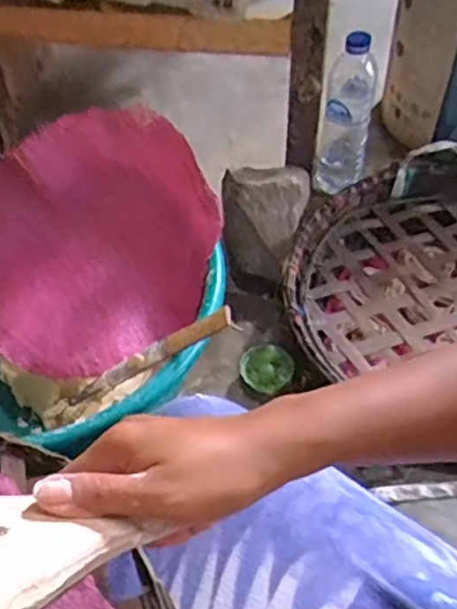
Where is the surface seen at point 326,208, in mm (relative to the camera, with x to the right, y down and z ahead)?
(125, -123, 911)

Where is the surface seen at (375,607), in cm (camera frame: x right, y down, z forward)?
(9.4, 19.6, 43.4)

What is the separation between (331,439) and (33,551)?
0.508 feet

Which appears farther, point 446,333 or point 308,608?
point 446,333

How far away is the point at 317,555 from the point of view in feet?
1.523

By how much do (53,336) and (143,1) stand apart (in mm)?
428

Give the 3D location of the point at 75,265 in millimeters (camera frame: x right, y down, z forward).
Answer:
(-189, -48, 823)

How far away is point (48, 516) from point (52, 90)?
1.132m

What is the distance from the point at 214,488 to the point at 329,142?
77.2 cm

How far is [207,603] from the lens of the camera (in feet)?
1.473

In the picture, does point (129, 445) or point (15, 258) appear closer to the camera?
point (129, 445)

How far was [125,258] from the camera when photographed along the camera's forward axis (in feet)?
2.677

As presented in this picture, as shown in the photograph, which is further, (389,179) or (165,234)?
(389,179)

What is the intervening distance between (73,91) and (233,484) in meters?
1.125

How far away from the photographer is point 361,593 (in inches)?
17.38

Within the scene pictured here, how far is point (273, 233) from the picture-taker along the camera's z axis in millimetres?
882

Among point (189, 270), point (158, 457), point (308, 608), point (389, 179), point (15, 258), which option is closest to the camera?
point (158, 457)

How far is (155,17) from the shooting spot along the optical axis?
0.868 meters

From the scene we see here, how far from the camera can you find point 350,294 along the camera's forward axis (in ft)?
2.782

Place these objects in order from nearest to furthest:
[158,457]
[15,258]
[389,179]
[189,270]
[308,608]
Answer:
[158,457] → [308,608] → [189,270] → [15,258] → [389,179]

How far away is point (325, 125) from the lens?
3.202ft

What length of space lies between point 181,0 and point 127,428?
0.659m

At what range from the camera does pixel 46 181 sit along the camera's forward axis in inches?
33.53
